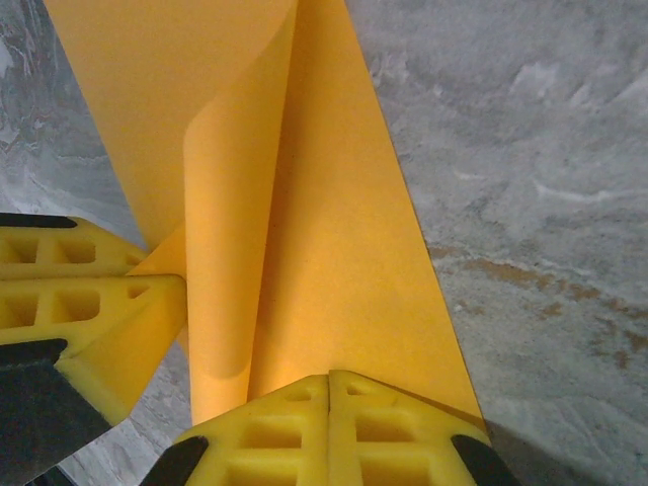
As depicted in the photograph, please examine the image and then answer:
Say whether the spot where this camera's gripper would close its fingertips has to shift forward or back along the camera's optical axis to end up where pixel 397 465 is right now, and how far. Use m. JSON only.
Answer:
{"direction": "back", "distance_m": 0.035}

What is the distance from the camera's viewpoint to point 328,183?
0.077 meters

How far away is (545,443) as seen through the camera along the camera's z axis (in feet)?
0.216

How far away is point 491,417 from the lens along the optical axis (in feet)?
0.232

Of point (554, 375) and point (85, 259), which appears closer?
point (554, 375)

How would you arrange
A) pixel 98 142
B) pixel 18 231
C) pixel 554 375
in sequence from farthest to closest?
pixel 98 142, pixel 18 231, pixel 554 375

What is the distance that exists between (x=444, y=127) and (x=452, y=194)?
0.011m

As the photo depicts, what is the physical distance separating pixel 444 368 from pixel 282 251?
0.137 ft

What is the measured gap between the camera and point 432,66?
6.0 cm

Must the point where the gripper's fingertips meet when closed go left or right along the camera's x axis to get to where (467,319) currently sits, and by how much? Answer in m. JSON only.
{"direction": "right", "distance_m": 0.024}

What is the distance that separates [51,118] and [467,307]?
0.172 meters

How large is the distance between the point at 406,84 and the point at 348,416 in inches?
2.25

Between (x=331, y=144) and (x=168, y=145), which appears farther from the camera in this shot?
(x=168, y=145)

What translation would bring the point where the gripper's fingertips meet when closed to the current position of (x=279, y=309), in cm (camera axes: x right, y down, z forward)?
(-1.2, -1.9, 0.3)

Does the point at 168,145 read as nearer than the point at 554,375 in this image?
No

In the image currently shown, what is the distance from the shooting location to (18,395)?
0.086 m

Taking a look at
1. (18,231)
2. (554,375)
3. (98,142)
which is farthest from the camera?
(98,142)

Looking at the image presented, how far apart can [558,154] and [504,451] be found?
5.3cm

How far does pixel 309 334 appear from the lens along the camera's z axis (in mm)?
93

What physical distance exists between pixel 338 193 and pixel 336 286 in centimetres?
2.0

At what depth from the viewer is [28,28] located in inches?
5.74

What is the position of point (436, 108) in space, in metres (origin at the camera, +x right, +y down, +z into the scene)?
(0.017, -0.021, 0.062)

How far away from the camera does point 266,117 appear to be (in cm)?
7.2

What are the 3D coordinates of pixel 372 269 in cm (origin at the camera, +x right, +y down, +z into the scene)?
(0.9, 0.5, 7.7)

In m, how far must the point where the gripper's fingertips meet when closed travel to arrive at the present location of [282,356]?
0.016

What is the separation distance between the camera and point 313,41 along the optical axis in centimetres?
7.1

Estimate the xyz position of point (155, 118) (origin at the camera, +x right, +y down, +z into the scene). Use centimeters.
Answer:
(-4.8, -3.5, 11.1)
